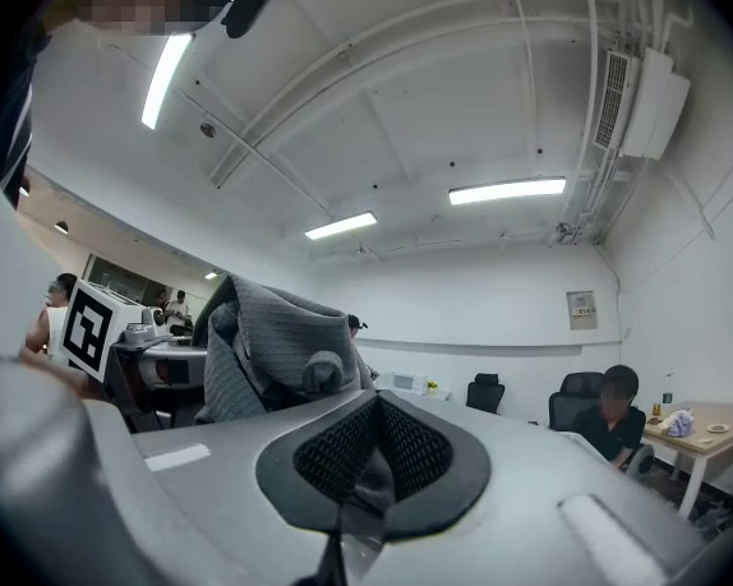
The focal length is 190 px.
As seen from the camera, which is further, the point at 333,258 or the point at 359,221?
the point at 333,258

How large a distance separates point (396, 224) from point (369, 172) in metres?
1.006

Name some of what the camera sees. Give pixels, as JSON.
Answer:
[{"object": "garment", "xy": [271, 346]}]

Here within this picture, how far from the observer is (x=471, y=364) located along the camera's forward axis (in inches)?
97.33

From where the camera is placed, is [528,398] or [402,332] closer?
[528,398]

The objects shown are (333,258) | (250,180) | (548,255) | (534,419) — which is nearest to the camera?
(534,419)

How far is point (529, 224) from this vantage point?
84.11 inches

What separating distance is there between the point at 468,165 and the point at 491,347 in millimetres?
2451

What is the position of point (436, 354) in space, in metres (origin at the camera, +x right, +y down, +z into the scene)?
(1.067, 0.954, 2.797)

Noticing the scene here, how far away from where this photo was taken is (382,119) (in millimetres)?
1548

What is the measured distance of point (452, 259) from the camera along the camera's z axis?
9.958 ft

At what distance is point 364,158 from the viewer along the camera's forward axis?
211.4cm

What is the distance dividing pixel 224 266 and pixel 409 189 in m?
3.126

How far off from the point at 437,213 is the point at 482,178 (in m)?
0.843

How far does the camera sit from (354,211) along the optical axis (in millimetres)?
2999

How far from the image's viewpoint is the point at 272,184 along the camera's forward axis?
2.662m

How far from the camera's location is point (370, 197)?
2.674m

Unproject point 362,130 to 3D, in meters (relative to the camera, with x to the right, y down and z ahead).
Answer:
(-0.077, -1.806, 1.781)
